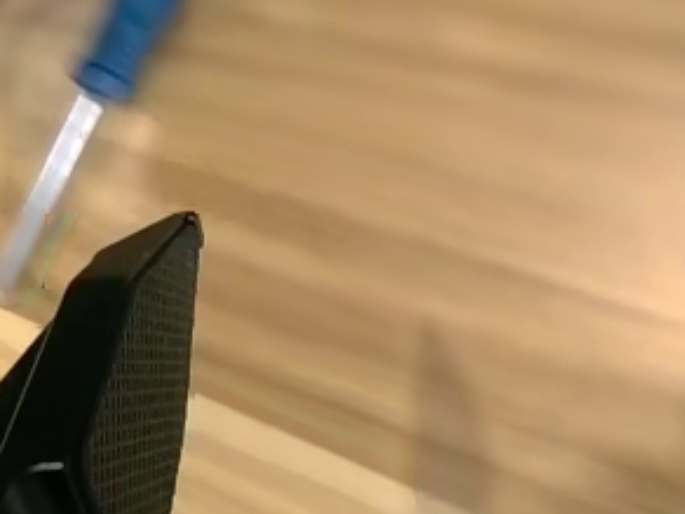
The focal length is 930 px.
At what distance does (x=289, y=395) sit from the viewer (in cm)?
25.0

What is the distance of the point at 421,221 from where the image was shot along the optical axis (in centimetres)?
24.0

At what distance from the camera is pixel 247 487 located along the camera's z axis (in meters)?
0.250

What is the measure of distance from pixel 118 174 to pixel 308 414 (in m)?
0.093

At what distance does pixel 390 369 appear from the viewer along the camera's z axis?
241 mm

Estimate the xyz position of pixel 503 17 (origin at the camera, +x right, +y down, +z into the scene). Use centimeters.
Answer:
(4.2, -6.2, 23.5)

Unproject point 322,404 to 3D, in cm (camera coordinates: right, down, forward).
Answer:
(-0.5, 3.8, 24.7)

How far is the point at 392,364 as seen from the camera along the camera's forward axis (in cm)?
24.1

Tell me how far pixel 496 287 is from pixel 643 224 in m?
0.039

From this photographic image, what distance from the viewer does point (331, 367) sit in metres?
0.247

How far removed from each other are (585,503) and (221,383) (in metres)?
0.101

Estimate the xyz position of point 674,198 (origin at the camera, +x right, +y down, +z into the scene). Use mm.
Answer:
(79, -14, 214)

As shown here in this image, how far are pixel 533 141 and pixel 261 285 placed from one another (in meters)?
0.084

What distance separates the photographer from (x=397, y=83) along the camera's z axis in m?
0.245

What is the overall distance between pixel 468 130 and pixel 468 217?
2.3 cm

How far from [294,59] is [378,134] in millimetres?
35

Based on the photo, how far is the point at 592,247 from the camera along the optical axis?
0.725 feet

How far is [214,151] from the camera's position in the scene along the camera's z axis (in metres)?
0.268
